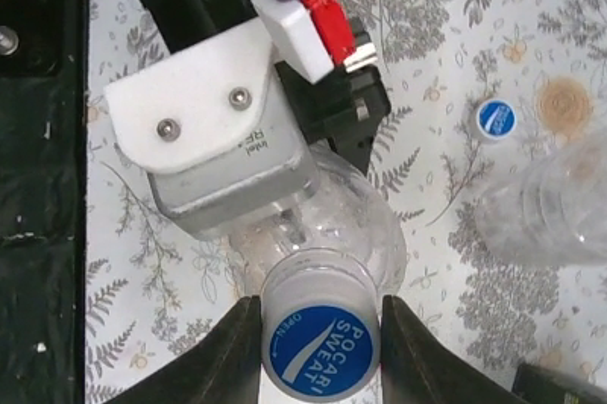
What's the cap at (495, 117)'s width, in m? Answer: 0.029 m
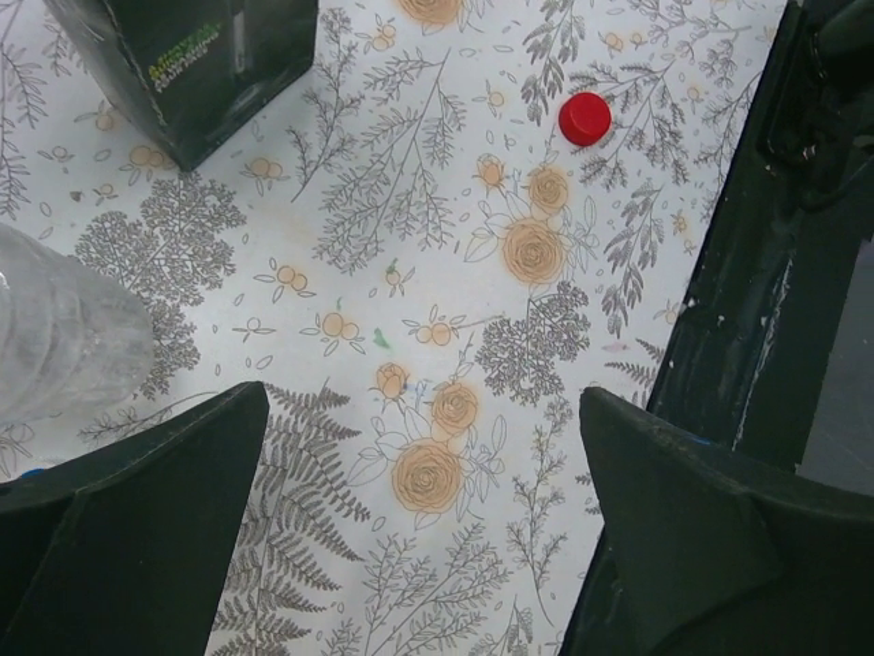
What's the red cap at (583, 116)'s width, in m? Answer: 0.033 m
